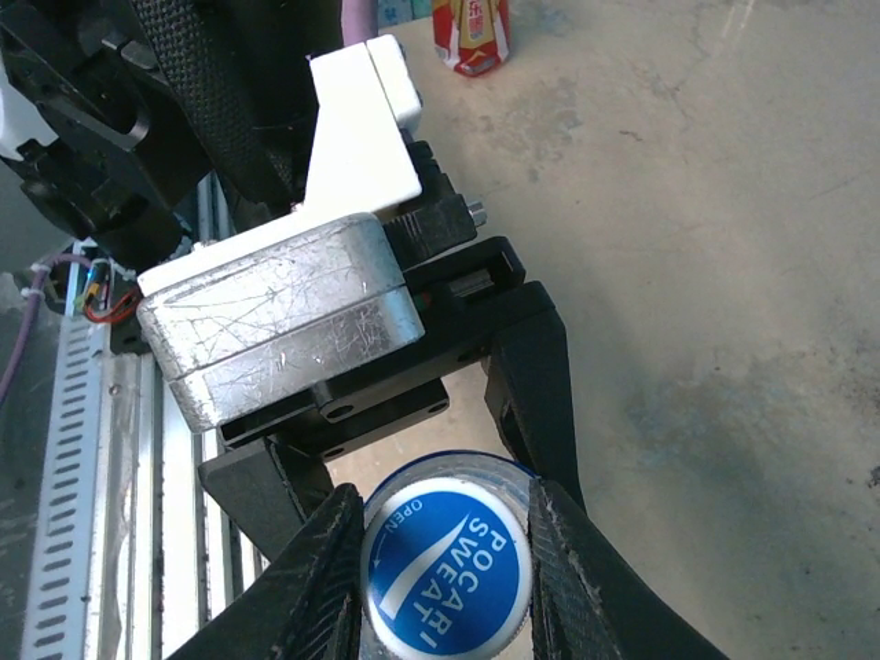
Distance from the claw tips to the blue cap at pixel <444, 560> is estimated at 0.4 inches.
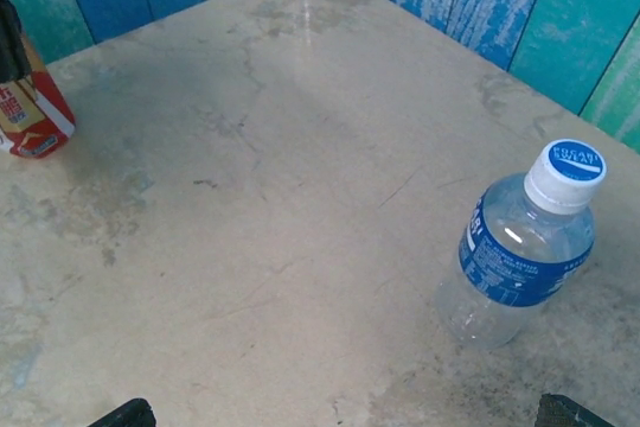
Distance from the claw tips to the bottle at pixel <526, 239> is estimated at 6.8 inches.
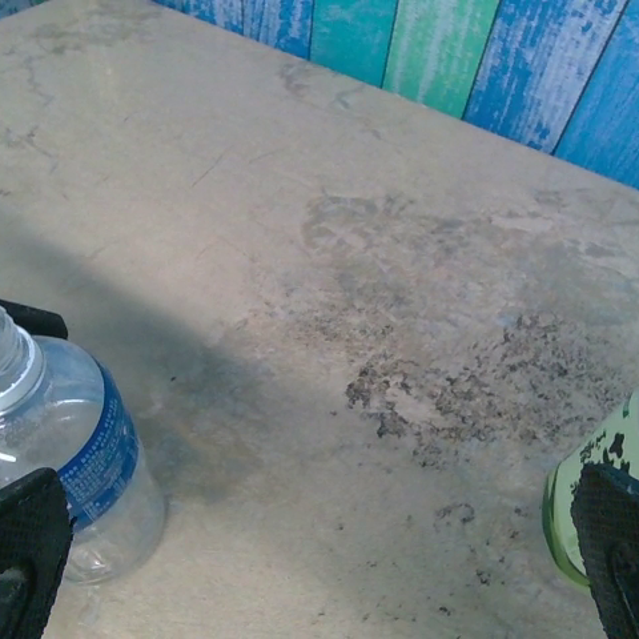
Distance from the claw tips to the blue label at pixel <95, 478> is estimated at 4.5 inches.
